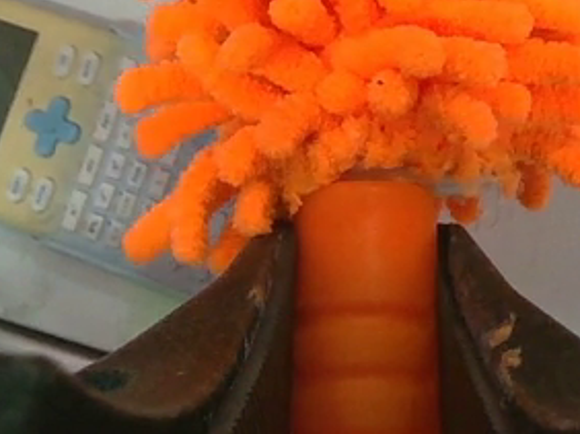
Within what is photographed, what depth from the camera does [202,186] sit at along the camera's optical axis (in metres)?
0.131

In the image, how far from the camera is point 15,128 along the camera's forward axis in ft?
0.979

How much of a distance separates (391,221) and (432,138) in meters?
0.014

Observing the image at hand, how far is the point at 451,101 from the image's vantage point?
0.392 feet

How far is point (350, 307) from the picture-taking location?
121 mm

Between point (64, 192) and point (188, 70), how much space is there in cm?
17.2

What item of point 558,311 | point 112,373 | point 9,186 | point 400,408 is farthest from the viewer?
point 9,186

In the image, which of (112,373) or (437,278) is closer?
(112,373)

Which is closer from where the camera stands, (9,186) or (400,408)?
(400,408)

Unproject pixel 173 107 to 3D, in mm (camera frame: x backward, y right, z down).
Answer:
(-138, -19, -18)

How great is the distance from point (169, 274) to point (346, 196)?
0.535ft

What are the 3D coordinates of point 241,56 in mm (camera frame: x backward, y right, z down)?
(-123, -7, -24)

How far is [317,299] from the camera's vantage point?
12.4 centimetres

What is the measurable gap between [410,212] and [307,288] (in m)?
0.019

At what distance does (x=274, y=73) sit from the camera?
12.5cm

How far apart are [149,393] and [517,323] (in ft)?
0.144

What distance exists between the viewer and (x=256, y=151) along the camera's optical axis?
0.126m

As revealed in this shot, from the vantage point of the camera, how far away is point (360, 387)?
0.118m

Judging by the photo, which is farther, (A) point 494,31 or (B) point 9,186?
(B) point 9,186

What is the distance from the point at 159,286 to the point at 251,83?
0.164 metres

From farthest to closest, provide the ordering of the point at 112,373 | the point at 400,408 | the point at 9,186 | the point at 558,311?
the point at 9,186 → the point at 558,311 → the point at 400,408 → the point at 112,373

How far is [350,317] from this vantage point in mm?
121

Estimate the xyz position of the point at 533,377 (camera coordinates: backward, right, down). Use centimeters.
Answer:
(-7.8, 2.3, 1.5)
